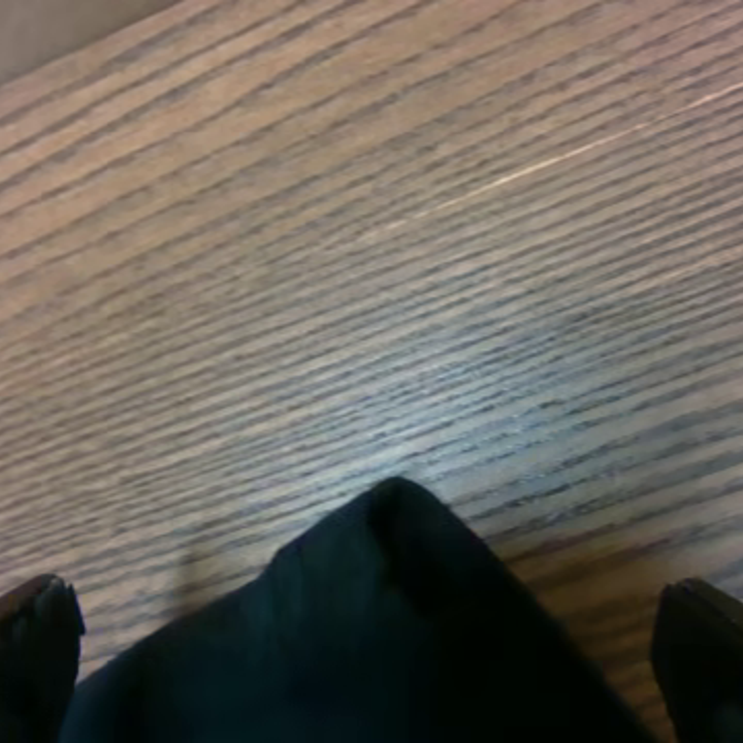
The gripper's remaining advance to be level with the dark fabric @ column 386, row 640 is 0.6 in.
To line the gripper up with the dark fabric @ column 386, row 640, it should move 0.1 in right and 0.8 in down.
